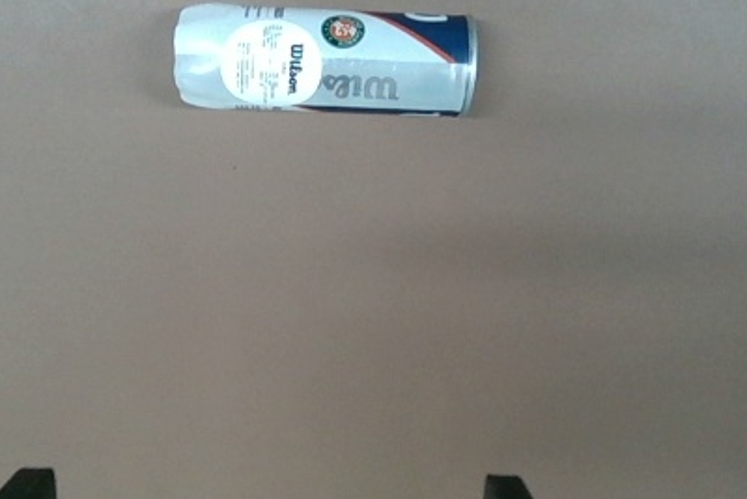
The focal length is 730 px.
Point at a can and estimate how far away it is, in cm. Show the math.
Location: (243, 57)
Endpoints: (175, 54), (477, 66)
Span in the image = √((477 − 175)² + (66 − 54)²) = 302 px
Real span ≈ 21.2 cm
Depth = focal length × real span ÷ span in the image = 730 × 21.2 ÷ 302 = 51.2 cm
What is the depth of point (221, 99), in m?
0.53
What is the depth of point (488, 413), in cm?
66.9
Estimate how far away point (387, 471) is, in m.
0.69
